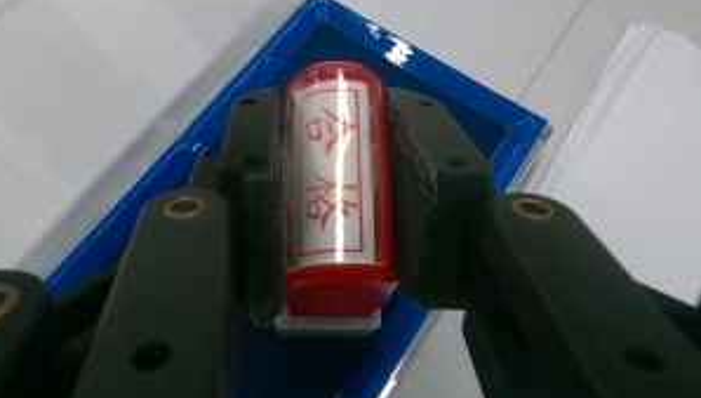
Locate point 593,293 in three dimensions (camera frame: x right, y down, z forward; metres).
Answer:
(0.029, 0.011, 0.065)

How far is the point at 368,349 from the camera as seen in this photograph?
12.6 centimetres

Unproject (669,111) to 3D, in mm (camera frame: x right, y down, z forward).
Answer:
(104, -29, 178)

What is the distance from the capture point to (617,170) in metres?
0.168

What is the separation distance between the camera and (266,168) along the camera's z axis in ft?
0.275

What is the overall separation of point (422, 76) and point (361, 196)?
0.071 meters

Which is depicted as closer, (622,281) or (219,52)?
(622,281)

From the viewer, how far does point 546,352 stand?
0.063 metres

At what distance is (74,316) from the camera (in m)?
0.070

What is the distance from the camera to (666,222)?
0.533 feet

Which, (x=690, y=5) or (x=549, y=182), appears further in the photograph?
(x=690, y=5)

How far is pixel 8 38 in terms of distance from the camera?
16.6 centimetres

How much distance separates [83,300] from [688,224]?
16.6cm

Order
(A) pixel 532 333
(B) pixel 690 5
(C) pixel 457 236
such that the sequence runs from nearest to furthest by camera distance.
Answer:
(A) pixel 532 333 < (C) pixel 457 236 < (B) pixel 690 5

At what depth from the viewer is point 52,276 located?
0.400ft

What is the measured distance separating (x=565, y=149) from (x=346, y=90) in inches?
3.68

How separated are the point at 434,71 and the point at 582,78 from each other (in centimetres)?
5.8

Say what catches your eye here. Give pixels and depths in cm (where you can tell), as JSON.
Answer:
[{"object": "blue box", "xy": [485, 140]}, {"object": "red stamp", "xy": [335, 191], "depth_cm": 9.8}]
